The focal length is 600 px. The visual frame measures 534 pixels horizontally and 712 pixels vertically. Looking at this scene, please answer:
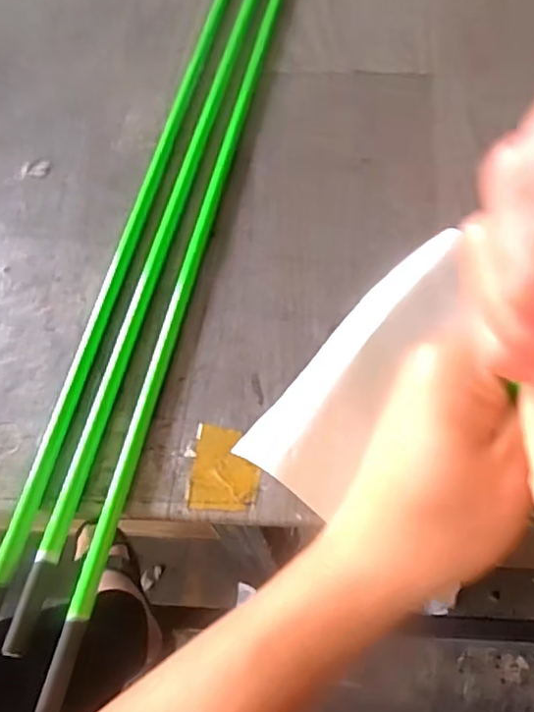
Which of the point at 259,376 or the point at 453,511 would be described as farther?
the point at 259,376

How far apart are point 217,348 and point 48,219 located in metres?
0.144

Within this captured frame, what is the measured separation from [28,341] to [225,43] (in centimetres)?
25.5

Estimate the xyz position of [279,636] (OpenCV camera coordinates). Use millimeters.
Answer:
(4, 96, 190)

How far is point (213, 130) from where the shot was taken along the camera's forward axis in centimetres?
41.2

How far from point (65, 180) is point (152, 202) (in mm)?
66

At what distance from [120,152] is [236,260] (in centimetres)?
12.2

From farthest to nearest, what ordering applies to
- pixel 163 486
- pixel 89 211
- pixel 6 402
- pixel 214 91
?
pixel 214 91 → pixel 89 211 → pixel 6 402 → pixel 163 486

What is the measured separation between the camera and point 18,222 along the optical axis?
393 millimetres

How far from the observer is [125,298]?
0.344 meters

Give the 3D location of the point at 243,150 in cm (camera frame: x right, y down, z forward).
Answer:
(-1.1, -12.2, 40.3)

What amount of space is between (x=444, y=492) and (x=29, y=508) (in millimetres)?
197

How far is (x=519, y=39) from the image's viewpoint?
0.445 meters

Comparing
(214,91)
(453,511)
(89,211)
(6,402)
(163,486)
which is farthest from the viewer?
(214,91)

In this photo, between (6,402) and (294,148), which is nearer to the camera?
(6,402)

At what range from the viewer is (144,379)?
314mm

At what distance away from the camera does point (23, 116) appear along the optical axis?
447 millimetres

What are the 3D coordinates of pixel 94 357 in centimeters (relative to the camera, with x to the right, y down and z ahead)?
(-8.7, 0.5, 32.6)

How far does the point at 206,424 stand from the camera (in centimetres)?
29.8

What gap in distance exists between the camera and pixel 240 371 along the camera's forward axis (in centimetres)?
31.3

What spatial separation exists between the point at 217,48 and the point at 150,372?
0.848ft

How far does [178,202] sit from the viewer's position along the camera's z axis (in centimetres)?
37.9

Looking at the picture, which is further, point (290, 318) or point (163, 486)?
point (290, 318)
